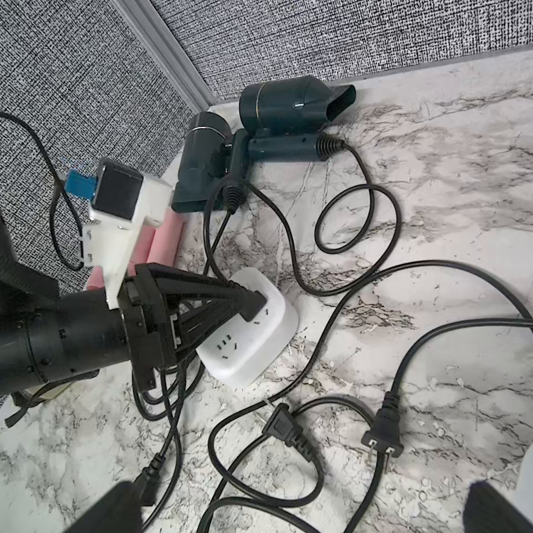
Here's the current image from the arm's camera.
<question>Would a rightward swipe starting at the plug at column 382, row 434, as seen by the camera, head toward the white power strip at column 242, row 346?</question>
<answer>No.</answer>
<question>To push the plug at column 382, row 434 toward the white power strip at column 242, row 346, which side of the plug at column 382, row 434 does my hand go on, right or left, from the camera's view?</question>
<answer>Right.</answer>
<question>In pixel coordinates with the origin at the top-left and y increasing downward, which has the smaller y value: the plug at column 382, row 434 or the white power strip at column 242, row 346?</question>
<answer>The white power strip.</answer>
